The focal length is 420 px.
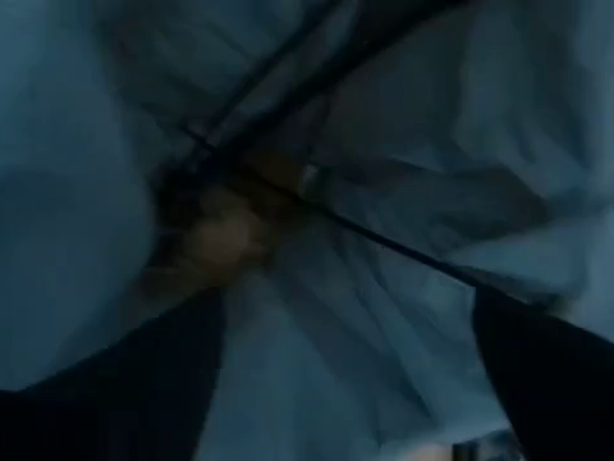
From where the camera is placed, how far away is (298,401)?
0.145 metres

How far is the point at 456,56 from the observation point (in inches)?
7.17

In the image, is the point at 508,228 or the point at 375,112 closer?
the point at 508,228

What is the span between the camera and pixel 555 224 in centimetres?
14.2

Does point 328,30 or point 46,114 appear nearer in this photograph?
point 46,114

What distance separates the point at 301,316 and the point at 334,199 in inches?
3.82

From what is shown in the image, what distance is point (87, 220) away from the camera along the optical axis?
0.122 m

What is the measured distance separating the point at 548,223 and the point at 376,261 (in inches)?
3.03

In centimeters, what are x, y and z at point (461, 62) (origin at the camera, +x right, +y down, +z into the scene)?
(6.7, -7.3, 17.9)

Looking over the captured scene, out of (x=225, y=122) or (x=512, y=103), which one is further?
(x=225, y=122)

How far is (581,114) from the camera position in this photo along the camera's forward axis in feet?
0.439

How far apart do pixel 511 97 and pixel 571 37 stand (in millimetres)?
30

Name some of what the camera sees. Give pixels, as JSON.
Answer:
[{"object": "brown wad", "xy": [218, 237]}]

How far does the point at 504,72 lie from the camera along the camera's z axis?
159mm

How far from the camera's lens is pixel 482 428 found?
5.35 inches

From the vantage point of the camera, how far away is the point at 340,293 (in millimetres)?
200

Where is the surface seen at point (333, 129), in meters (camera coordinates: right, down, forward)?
(0.016, -0.063, 0.260)

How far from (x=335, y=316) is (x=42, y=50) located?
0.469 ft
